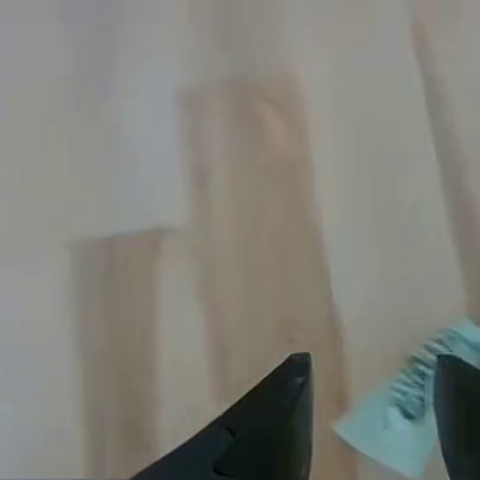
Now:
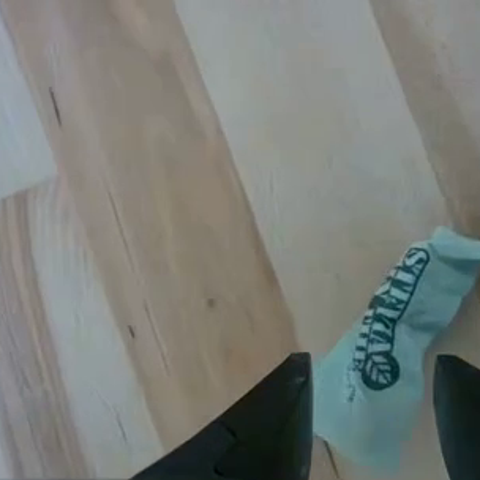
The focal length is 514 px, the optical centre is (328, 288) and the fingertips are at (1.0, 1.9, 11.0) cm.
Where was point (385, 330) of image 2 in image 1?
[420, 380]
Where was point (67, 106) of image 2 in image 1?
[209, 173]
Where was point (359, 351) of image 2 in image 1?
[398, 392]
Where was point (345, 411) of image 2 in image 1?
[382, 435]
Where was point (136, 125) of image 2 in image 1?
[259, 203]
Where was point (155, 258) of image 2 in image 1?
[253, 302]
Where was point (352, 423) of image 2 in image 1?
[389, 445]
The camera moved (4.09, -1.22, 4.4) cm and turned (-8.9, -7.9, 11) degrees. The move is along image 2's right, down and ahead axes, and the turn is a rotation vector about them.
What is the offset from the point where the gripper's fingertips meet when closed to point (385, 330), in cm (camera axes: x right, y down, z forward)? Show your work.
In image 1: (420, 380)
Lens distortion: small
Corrected for the turn = (420, 380) rotated by (8.9, 7.9, -11) degrees = (502, 275)
Shift in x = 502 - 385 = 117 px
Pixels from centre = 502 - 328 = 174 px
Depth = (focal length * move right - pixels from centre * move ahead) / shift = (514 * 4.09 - 174 * 4.4) / 117 = (2102.26 - 765.6) / 117 = 1336.66 / 117 = 11.4 cm
Right of the camera = (x - centre x) * depth / focal length = (385 - 328) * 11.4 / 514 = 1.3 cm
Down from the camera = (y - centre y) * depth / focal length = (330 - 288) * 11.4 / 514 = 0.9 cm
Offset = (right, down, depth) - fingertips = (1.3, 0.9, 11.4) - (1.0, 1.9, 11.0) = (0.3, -1.0, 0.4) cm
If I closed now, would that point be between the fingertips? maybe
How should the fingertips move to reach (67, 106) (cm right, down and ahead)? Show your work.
In image 1: (209, 173)
Lens distortion: small
Corrected for the turn = (209, 173) rotated by (8.9, 7.9, -11) degrees = (250, 109)
Shift in x = 250 - 67 = 183 px
Pixels from centre = 250 - 328 = -78 px
Depth = (focal length * move right - pixels from centre * move ahead) / shift = (514 * 4.09 - (-78) * 4.4) / 183 = (2102.26 - (-343.2)) / 183 = 2445.46 / 183 = 13.4 cm
Right of the camera = (x - centre x) * depth / focal length = (67 - 328) * 13.4 / 514 = -6.8 cm
Down from the camera = (y - centre y) * depth / focal length = (106 - 288) * 13.4 / 514 = -4.7 cm
Offset = (right, down, depth) - fingertips = (-6.8, -4.7, 13.4) - (1.0, 1.9, 11.0) = (-7.8, -6.6, 2.4) cm
If I closed now, would that point be between the fingertips? no
